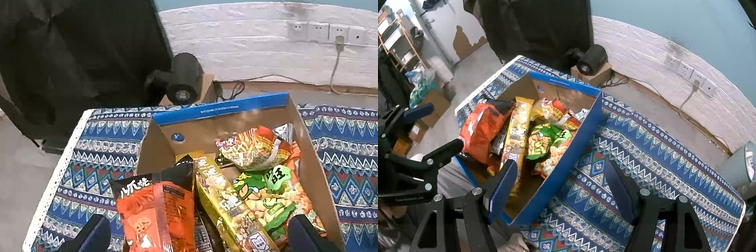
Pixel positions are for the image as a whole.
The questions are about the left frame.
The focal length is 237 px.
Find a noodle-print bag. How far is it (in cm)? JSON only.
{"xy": [253, 149], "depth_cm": 28.5}
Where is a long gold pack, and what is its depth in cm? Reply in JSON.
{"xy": [245, 233], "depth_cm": 22.7}
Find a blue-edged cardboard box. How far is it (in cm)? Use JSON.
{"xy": [319, 168], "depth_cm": 24.4}
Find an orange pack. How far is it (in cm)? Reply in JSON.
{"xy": [157, 229], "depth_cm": 20.1}
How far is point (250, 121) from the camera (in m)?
0.374
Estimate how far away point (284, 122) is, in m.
0.369
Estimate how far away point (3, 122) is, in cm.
157.1
